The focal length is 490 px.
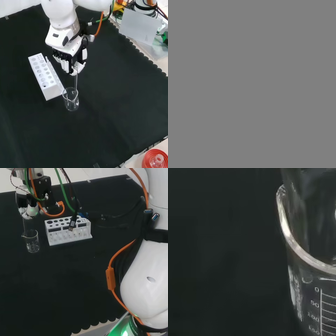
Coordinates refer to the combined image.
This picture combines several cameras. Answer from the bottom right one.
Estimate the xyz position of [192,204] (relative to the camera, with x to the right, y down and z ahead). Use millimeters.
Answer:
(-46, -37, 383)

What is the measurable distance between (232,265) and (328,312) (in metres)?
0.10

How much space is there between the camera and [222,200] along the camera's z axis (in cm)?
38.2

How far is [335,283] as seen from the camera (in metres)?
0.23

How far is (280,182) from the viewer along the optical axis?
1.260 ft

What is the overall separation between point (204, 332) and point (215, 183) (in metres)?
0.13

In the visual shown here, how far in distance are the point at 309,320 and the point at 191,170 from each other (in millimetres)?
178

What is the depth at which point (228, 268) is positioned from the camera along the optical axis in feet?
1.14

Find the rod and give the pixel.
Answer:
(295,171)

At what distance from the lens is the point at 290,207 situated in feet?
0.84

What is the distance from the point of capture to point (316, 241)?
284mm

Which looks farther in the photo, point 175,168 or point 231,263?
point 175,168

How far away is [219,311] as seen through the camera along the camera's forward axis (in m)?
0.33

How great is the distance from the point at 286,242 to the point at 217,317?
0.358ft

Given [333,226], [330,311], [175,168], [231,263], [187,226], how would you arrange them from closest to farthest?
[330,311]
[333,226]
[231,263]
[187,226]
[175,168]

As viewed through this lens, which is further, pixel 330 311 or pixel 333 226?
pixel 333 226

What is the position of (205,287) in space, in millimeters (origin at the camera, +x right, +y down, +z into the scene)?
(-32, 24, 341)

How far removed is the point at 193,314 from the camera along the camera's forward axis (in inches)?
13.03
